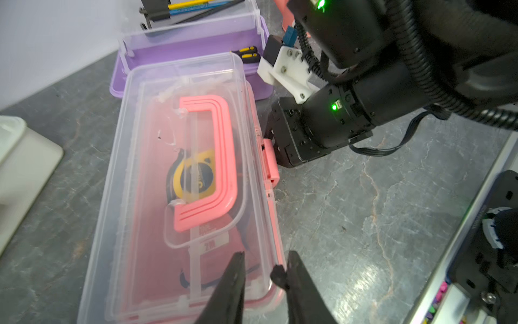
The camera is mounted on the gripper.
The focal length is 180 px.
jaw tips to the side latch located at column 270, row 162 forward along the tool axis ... 0.104 meters
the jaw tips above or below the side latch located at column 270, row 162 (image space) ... below
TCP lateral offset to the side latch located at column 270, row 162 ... right by 0.011 meters
